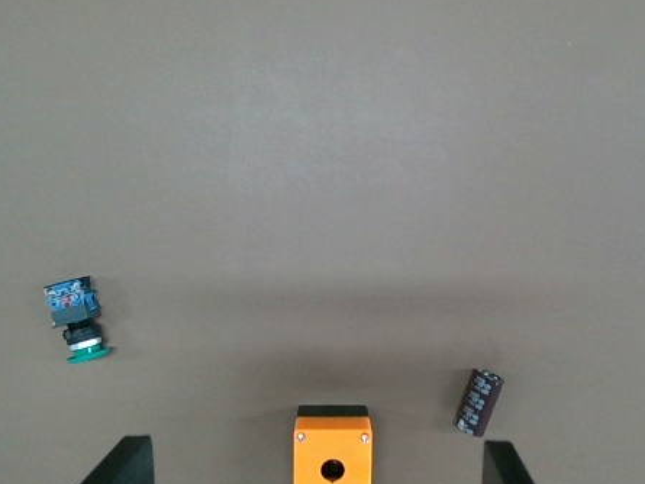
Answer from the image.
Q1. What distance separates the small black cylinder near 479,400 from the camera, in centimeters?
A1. 54 cm

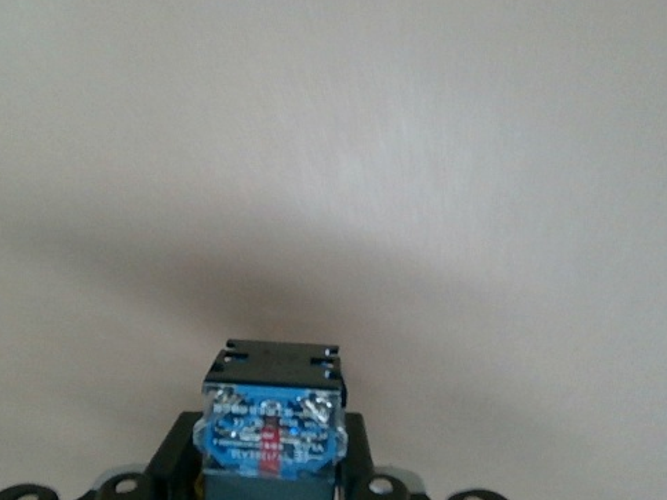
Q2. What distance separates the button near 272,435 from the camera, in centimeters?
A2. 13 cm

